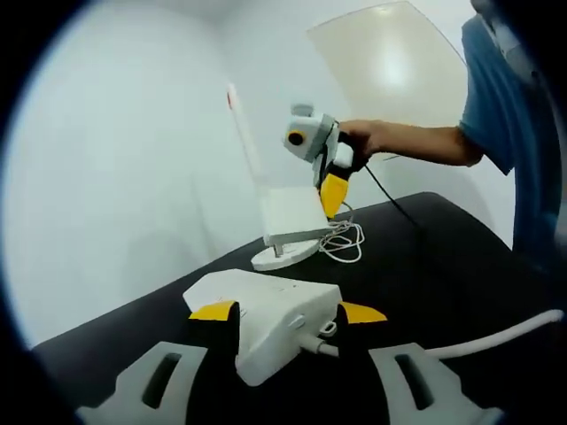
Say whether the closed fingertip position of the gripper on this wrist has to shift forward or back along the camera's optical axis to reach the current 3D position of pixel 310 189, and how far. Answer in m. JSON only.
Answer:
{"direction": "forward", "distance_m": 0.066}

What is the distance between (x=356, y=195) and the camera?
68.3 centimetres

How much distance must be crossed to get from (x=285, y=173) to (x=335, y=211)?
0.654m

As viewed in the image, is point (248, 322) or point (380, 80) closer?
point (248, 322)

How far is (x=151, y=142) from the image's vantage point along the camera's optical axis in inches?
18.19

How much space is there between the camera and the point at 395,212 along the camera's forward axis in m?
0.392

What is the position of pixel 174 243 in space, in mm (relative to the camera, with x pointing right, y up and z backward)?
(-347, -74, -485)

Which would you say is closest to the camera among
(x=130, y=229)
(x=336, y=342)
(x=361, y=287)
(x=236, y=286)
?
(x=336, y=342)

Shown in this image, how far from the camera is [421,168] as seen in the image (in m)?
0.528

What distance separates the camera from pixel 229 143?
761 millimetres

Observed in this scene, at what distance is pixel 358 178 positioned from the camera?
663 mm

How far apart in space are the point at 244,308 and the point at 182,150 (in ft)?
2.087

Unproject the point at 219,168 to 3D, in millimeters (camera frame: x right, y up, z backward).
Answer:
(-277, 198, -689)

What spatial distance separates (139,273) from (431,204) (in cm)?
75.6

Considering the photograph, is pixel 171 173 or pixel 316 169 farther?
pixel 171 173

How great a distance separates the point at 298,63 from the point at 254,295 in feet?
2.999

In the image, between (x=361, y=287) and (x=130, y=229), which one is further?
(x=130, y=229)

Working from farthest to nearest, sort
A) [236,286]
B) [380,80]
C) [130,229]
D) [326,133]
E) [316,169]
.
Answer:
[380,80] > [130,229] > [316,169] > [326,133] > [236,286]

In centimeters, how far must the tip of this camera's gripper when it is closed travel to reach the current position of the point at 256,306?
2.9

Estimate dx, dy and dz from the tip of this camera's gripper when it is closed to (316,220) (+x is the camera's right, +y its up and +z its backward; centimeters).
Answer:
(2.7, 4.8, -4.5)

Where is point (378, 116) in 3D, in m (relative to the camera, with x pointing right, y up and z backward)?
(0.330, 0.377, -0.561)

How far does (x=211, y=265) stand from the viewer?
20.27 inches

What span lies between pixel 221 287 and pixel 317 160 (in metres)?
0.219

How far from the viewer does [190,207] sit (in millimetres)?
559

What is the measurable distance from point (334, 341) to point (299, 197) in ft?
0.422

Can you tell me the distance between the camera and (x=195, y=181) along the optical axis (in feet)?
1.939

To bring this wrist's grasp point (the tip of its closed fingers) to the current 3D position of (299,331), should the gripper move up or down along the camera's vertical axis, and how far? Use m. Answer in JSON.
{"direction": "down", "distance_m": 0.023}
